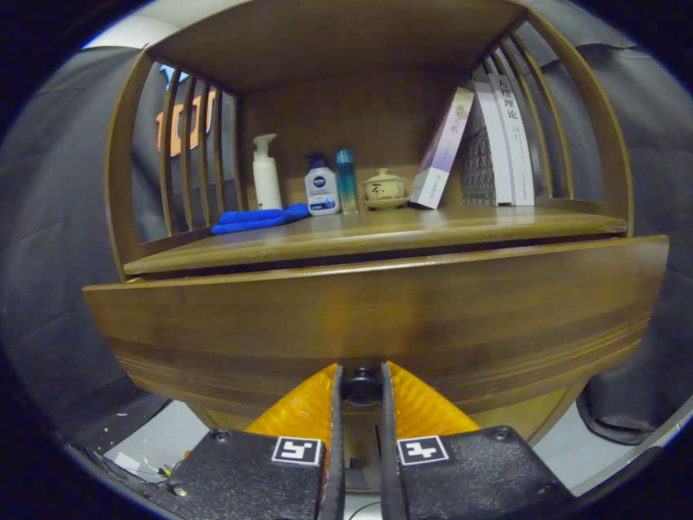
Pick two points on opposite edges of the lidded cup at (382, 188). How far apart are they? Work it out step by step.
Actual size: about 7.4 cm
Opposite edges: (363, 190), (405, 187)
Size in the image = sqrt((405 - 363)^2 + (190 - 187)^2) = 42 px
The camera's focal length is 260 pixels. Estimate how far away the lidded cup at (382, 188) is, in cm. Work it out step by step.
Distance from the camera = focal length * actual size / size in the image = 260 * 7.4 / 42 = 45.8 cm
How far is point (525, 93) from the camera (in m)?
0.249
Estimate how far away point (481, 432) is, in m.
0.061
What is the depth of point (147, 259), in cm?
21.7
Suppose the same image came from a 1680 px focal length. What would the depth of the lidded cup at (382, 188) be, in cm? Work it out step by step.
Distance from the camera = focal length * actual size / size in the image = 1680 * 7.4 / 42 = 296.0 cm
